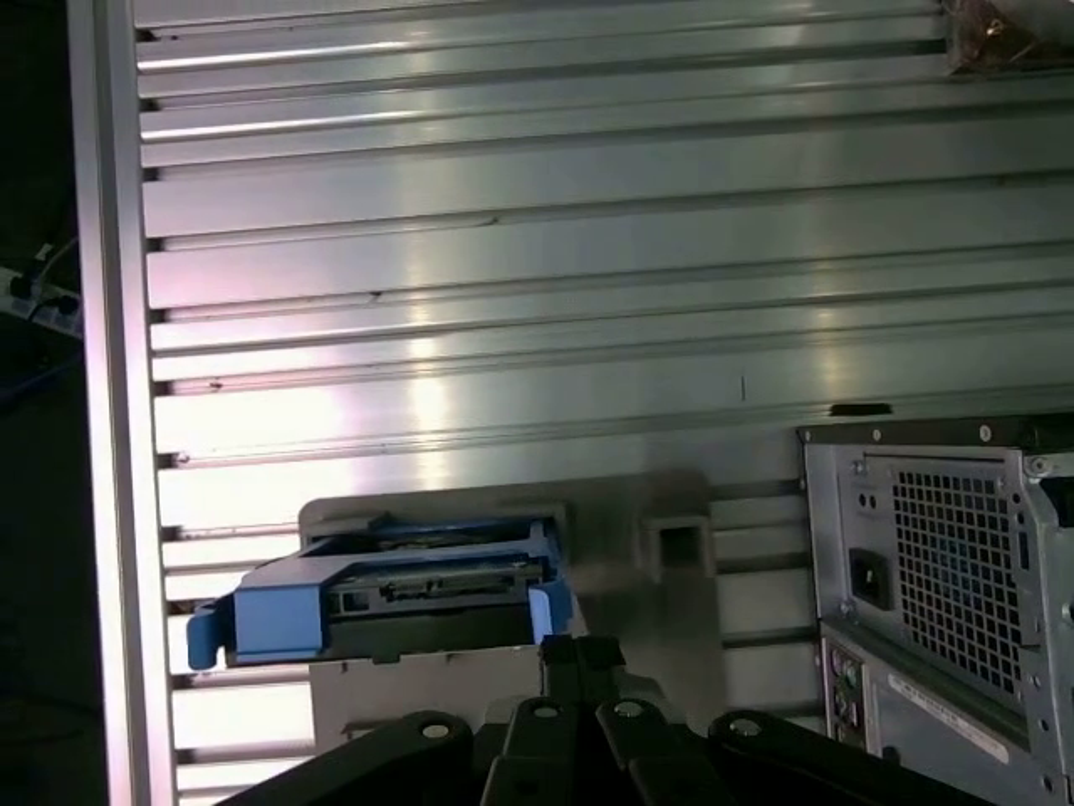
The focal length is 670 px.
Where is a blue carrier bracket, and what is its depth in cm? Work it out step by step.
Pixel: (390, 588)
Edge pixels: (223, 597), (564, 579)
Span in the image = √((564 - 223)² + (597 - 579)²) = 341 px
True span ≈ 10.6 cm
Distance from the camera = focal length × true span / span in the image = 670 × 10.6 / 341 = 20.8 cm
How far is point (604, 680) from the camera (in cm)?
13.5
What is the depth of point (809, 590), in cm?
35.8
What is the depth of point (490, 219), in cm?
36.9
